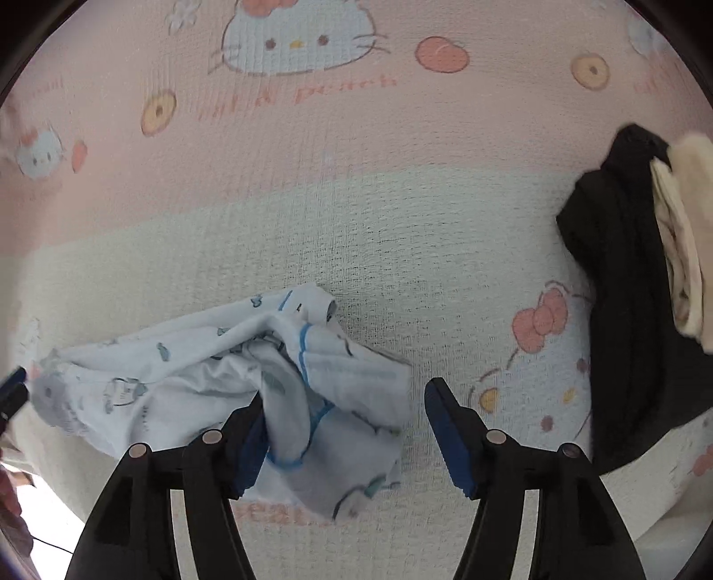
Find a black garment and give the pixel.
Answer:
[633,285]

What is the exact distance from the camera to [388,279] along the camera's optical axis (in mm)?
136

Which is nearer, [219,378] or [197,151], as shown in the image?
[219,378]

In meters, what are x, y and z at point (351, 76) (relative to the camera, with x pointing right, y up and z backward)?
(-0.004, 0.187, -0.161)

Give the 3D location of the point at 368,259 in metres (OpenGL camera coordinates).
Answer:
(0.006, 0.025, -0.138)

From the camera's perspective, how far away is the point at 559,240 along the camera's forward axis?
13.6 centimetres

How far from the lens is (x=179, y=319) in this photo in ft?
0.41

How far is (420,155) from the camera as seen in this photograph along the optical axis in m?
0.15

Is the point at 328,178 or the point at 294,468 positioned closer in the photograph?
the point at 294,468

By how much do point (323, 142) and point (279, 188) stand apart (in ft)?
0.14

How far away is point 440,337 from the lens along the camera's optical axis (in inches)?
5.09

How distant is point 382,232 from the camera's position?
0.463 ft

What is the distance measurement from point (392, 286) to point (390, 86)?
0.518 feet

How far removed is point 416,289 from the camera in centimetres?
13.5

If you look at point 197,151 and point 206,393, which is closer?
point 206,393

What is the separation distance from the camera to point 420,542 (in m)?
0.10

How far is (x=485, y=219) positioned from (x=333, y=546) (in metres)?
0.20

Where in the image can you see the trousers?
(312, 379)

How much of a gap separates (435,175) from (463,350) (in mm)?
103
